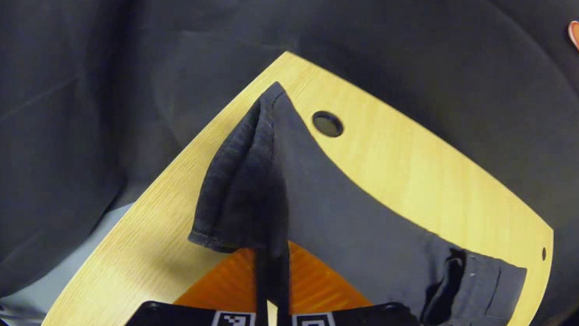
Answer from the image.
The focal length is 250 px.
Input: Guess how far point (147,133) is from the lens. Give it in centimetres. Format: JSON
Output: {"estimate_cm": 68.1}
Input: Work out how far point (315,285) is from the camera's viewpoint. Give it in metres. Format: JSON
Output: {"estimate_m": 0.102}
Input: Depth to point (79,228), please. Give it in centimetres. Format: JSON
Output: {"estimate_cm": 60.4}
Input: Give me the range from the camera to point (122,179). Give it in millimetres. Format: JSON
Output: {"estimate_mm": 722}
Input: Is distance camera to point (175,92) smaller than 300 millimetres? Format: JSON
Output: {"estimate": false}
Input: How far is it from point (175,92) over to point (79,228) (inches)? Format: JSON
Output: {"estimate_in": 25.1}
